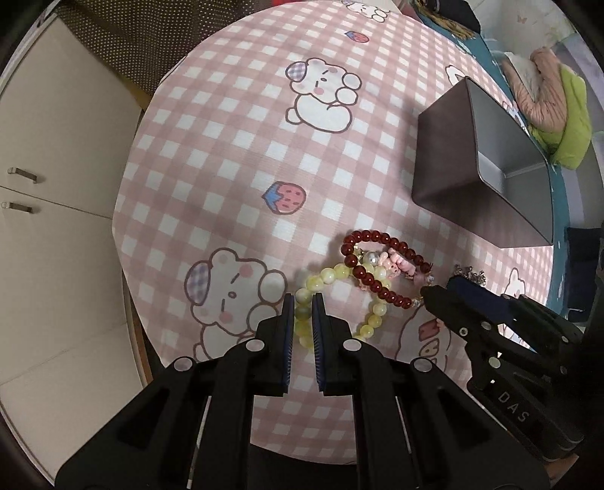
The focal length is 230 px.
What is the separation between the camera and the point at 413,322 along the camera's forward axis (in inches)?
6.15

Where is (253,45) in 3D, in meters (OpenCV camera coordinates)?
(-0.043, -0.175, 0.147)

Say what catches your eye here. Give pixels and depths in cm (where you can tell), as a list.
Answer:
- red bead bracelet (373, 264)
- yellow bead bracelet (332, 300)
- pink checked tablecloth (233, 157): 14.1 cm

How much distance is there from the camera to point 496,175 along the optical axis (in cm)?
9.6

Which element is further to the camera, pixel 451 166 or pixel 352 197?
pixel 352 197

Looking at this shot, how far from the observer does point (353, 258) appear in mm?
136

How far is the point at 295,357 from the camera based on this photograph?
0.141 meters

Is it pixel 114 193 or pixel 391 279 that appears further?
pixel 114 193

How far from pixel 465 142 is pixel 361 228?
3.60 inches

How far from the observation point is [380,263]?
0.479 ft

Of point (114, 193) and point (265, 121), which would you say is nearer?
point (265, 121)

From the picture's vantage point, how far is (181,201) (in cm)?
13.4

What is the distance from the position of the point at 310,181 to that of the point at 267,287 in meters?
0.073

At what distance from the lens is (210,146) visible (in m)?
0.139

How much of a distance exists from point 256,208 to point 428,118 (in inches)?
6.16

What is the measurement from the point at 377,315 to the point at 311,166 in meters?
0.110

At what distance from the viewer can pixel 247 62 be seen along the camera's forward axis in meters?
0.146

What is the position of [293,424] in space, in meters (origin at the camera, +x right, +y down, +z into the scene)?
(-0.007, 0.140, 0.137)
